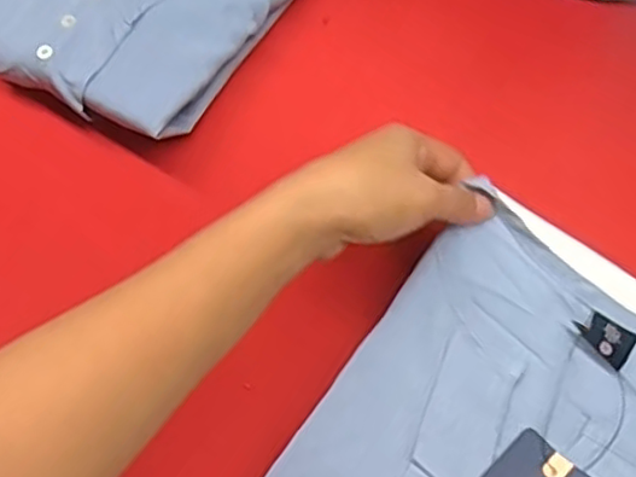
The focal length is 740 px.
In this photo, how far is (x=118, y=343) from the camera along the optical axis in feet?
1.009

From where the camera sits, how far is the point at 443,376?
0.392 m

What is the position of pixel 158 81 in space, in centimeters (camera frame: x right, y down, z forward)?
(-10.4, -10.2, 46.9)

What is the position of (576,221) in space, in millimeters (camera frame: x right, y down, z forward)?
(174, -13, 513)

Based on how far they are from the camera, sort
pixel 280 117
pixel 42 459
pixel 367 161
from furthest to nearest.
pixel 280 117
pixel 367 161
pixel 42 459

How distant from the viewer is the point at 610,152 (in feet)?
1.737

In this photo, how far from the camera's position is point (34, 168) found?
476 millimetres

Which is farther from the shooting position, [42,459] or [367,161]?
[367,161]

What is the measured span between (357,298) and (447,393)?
0.276 ft

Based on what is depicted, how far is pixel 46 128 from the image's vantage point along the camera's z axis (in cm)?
48.5

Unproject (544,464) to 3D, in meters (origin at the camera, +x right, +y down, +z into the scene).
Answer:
(0.110, 0.110, 0.377)

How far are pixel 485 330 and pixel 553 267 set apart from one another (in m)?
0.053

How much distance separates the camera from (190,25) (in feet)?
1.616

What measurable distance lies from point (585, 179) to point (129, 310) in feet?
1.140

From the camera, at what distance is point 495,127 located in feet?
1.738

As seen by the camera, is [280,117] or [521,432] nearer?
[521,432]

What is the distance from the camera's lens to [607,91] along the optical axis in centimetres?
53.9

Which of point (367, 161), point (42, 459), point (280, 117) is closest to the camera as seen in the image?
point (42, 459)

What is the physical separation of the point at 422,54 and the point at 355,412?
0.902 feet

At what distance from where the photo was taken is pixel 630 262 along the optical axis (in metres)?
0.505

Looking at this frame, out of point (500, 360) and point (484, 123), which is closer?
point (500, 360)

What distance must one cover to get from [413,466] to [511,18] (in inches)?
13.47

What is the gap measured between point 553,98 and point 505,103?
1.37 inches
